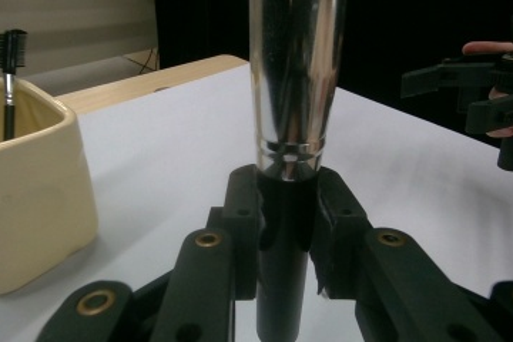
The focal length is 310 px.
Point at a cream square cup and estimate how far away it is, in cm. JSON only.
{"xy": [24, 211], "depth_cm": 17.4}
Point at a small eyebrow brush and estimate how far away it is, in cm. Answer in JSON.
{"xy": [9, 40], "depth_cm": 19.4}
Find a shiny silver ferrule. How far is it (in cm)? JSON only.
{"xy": [295, 24], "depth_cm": 6.2}
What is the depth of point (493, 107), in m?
0.218
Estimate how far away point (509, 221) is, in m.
0.349
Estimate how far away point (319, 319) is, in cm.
22.2
